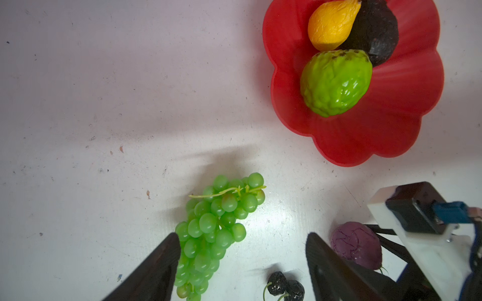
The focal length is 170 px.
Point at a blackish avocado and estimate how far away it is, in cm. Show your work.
Position in the image: (378, 34)
Edges: (354, 21), (397, 42)
Apparent size = √((397 - 354)² + (42 - 21)²) = 48 px
Physical size ≈ 5.9 cm
Depth = focal length · physical size / apparent size = 170 · 5.9 / 48 = 20.9 cm
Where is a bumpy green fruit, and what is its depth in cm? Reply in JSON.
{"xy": [336, 83], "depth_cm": 18.6}
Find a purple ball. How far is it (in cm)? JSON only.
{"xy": [356, 243], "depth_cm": 22.3}
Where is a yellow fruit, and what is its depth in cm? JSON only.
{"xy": [331, 25], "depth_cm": 20.8}
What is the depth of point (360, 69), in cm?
18.3
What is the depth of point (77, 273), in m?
0.212
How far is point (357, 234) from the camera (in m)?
0.227
